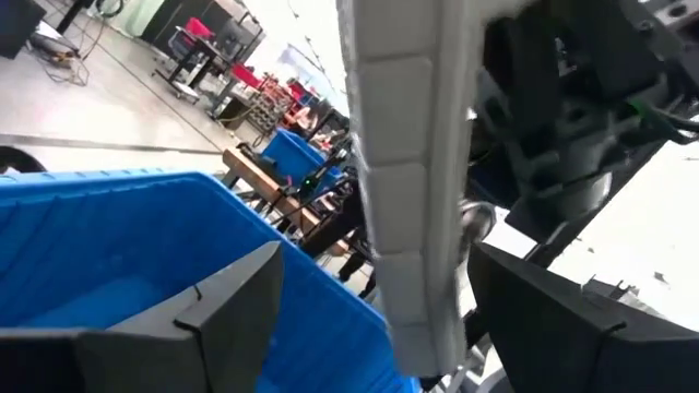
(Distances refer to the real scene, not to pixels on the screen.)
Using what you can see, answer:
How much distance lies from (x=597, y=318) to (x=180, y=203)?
554mm

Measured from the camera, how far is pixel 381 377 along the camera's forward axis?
1.684 ft

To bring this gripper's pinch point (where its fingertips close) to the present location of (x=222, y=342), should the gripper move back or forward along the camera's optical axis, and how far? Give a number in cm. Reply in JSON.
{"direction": "back", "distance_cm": 4.5}

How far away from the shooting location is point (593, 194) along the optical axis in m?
0.16

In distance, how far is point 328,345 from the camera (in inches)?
22.66

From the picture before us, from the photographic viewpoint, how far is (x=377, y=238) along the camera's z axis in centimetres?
9.9

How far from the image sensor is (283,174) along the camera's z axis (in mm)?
2012

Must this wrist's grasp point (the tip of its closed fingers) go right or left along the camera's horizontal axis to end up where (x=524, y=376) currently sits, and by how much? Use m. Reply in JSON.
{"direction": "right", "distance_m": 0.029}

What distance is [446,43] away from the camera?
0.07m

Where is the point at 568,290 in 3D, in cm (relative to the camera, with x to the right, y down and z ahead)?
(4.5, 1.9, 7.3)

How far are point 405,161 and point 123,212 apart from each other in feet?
1.40

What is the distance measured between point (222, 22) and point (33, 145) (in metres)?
4.10

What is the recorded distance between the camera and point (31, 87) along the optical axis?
8.970 feet

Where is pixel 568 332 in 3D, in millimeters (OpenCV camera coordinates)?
(41, 25, 66)

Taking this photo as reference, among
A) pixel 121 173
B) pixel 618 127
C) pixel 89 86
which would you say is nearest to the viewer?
pixel 618 127

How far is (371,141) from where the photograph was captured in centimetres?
8.6

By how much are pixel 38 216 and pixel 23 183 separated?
0.03 metres

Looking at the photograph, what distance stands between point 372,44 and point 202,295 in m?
0.06

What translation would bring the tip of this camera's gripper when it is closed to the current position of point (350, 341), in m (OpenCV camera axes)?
(-0.013, 0.211, 0.463)

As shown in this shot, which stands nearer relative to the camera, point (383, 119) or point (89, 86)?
point (383, 119)

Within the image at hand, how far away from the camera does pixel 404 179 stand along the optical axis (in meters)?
0.09

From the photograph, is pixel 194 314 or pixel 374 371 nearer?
pixel 194 314

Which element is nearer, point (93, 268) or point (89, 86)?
point (93, 268)

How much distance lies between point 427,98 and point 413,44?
12mm

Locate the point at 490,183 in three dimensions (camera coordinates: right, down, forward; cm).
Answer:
(7.7, -0.9, 19.4)

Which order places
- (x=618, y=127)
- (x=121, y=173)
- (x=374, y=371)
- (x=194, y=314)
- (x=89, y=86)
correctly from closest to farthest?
(x=194, y=314)
(x=618, y=127)
(x=121, y=173)
(x=374, y=371)
(x=89, y=86)

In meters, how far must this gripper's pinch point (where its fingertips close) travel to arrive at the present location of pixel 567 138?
0.10
